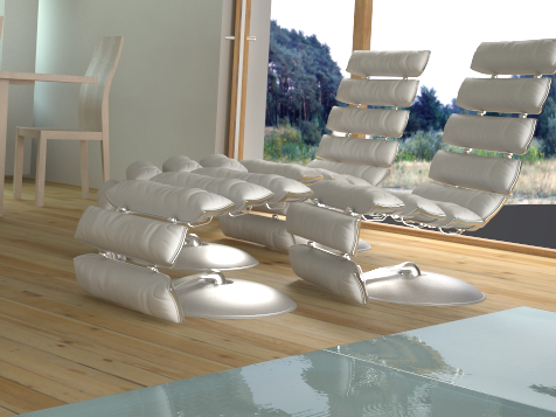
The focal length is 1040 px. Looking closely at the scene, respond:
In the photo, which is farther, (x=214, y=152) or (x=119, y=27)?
(x=119, y=27)

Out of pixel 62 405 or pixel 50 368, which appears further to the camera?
pixel 50 368

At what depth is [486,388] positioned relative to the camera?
2.62m

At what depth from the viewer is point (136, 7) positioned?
685cm

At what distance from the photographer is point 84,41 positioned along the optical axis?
285 inches

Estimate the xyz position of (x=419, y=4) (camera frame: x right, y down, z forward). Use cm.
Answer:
(76, -109, 549)

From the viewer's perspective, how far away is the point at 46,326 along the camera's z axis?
301cm

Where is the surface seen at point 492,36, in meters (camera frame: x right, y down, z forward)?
(1.08, -0.87, 5.20)

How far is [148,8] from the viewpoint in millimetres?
6760

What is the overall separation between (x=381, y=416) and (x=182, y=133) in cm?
442

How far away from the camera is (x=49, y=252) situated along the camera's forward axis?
4.32 m

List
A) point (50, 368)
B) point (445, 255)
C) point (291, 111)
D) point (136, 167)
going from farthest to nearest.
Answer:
point (291, 111), point (445, 255), point (136, 167), point (50, 368)

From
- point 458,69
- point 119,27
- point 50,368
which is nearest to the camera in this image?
point 50,368

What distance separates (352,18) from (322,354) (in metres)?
19.9

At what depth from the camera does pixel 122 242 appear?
320 centimetres

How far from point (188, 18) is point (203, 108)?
594 mm

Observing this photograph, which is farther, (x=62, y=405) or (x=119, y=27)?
(x=119, y=27)

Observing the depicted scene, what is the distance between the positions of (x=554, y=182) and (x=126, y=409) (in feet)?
10.6

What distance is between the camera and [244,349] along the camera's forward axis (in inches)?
113

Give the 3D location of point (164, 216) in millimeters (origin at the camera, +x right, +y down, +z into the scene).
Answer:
(-356, 24, 3246)

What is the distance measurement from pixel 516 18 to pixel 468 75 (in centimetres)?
39

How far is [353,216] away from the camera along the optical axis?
3.57 meters

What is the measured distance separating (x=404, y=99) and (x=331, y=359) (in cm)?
239
